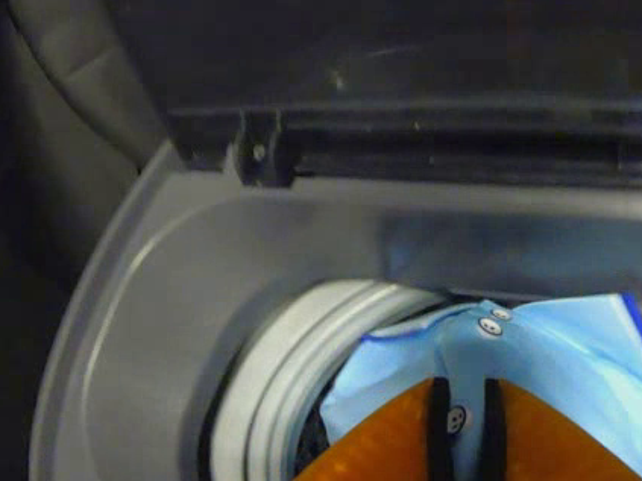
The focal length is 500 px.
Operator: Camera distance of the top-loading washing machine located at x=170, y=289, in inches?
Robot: 9.0 in from the camera.
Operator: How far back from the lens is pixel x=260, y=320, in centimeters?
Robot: 25.0 cm from the camera.
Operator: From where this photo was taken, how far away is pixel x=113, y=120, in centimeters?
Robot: It's roughly 74.6 cm from the lens.
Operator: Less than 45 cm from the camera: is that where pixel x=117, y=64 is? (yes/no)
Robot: No
